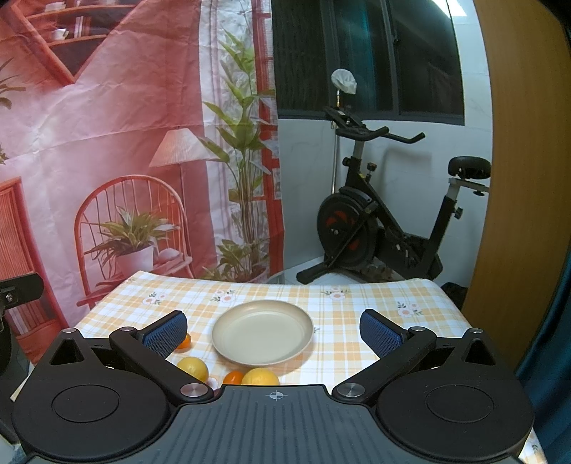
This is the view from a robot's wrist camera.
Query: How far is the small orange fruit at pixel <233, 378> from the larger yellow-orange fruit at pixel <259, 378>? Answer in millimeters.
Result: Roughly 54 mm in a straight line.
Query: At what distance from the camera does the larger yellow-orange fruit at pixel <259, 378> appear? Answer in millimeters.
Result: Approximately 343 mm.
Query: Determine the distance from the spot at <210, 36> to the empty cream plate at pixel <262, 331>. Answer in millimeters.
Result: 1018 mm or so.
